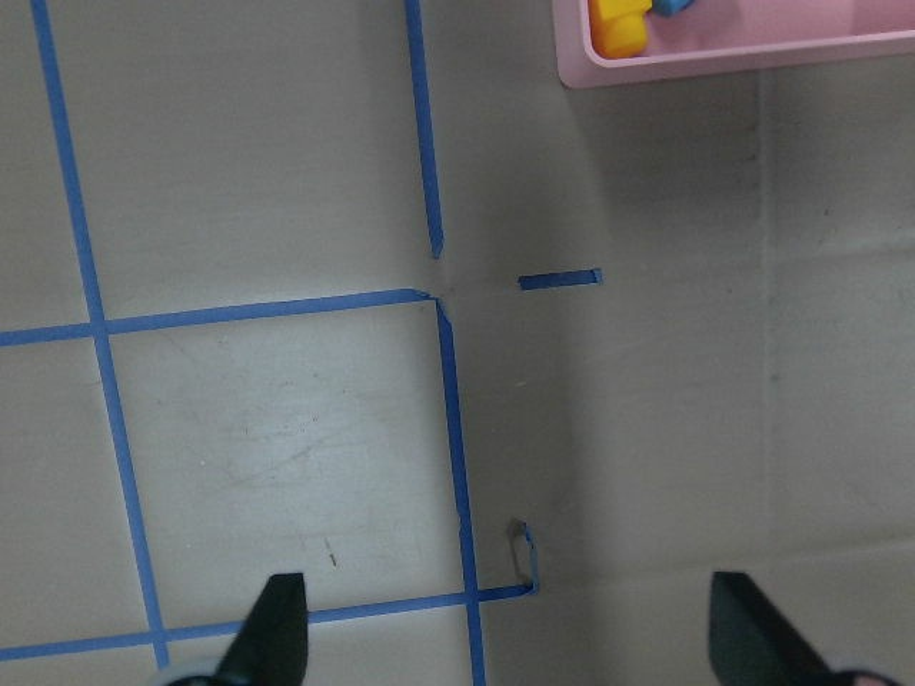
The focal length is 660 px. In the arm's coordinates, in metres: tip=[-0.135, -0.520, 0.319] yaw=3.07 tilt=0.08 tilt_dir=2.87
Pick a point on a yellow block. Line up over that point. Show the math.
Yellow block: pixel (622, 27)
Spot straight below the gripper: (447, 367)
Gap right in the image ~ 0.107 m
Gap up in the image ~ 0.212 m
Image right, in the arm's axes = (cos(yaw), sin(yaw)) = (cos(3.07), sin(3.07)) = (-0.997, 0.072)
Image up, in the arm's axes = (-sin(yaw), cos(yaw)) = (-0.072, -0.997)
Move = gap right * image right + gap up * image up = 0.107 * (-0.997, 0.072) + 0.212 * (-0.072, -0.997) = (-0.122, -0.204) m
Target = tip + move = (-0.135, -0.520) + (-0.122, -0.204) = (-0.257, -0.724) m
Distance to move = sqrt((-0.122)**2 + (-0.204)**2) = 0.238 m
Lined up before the move (within 0.02 m)? 0.238 >= 0.02, so no
